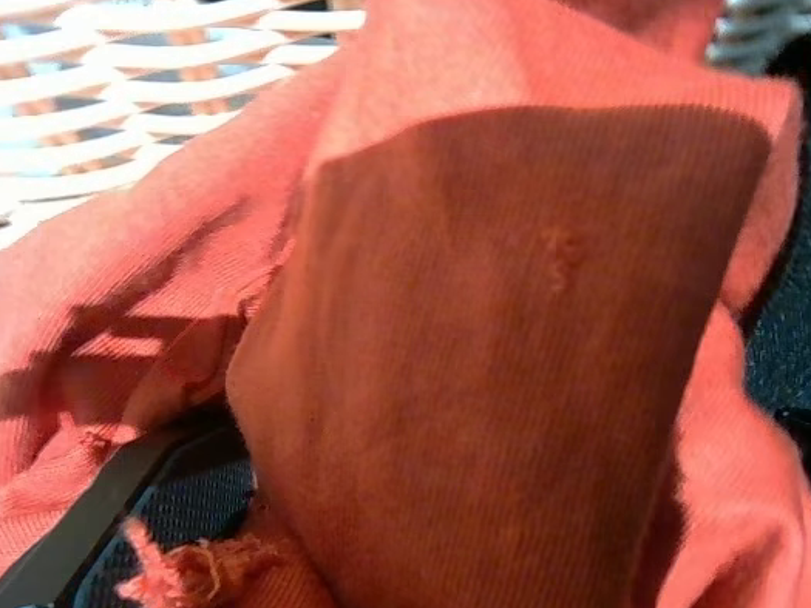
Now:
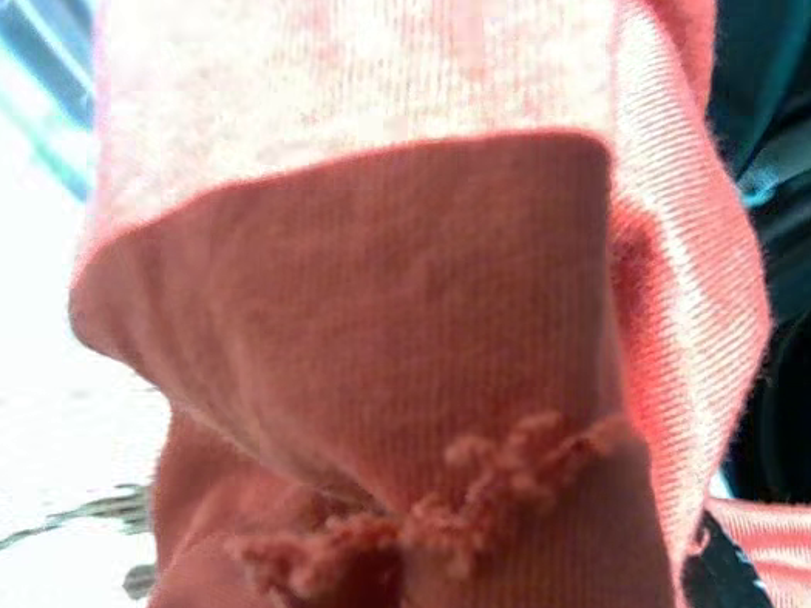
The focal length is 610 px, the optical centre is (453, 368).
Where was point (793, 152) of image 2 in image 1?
out of view
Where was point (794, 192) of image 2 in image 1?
out of view
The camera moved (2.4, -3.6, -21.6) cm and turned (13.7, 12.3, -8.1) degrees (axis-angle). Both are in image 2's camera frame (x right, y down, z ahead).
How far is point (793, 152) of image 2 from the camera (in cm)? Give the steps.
Same point in image 1: out of view, so can't triangulate
Estimated depth ≈ 25.6 cm
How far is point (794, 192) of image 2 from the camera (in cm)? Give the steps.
Same point in image 1: out of view, so can't triangulate
Estimated depth ≈ 26.4 cm
